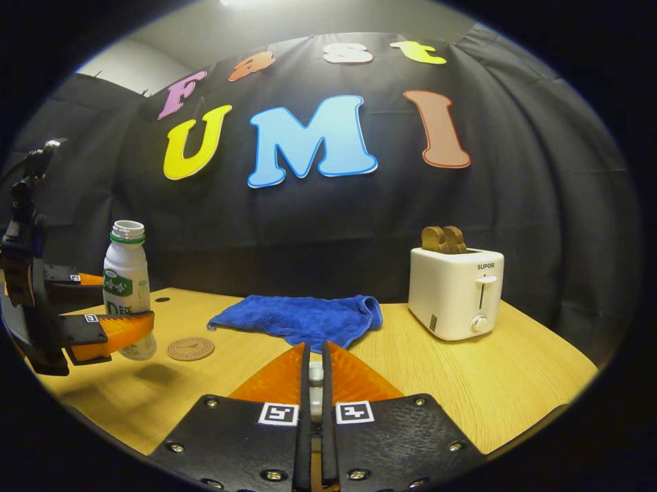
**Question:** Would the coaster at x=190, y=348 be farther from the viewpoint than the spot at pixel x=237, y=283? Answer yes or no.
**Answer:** no

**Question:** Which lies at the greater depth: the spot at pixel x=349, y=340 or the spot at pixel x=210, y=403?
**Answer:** The spot at pixel x=349, y=340 is deeper.

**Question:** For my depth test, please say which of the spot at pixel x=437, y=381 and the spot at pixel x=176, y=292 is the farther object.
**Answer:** The spot at pixel x=176, y=292 is farther.

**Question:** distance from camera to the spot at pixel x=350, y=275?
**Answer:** 55.1 cm, roughly.

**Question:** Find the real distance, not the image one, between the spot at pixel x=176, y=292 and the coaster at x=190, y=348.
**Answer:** About 47.9 cm.

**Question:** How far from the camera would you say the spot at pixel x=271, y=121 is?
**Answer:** 54.1 cm from the camera.

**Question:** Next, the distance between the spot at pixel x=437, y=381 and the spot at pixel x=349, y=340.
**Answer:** 15.5 cm

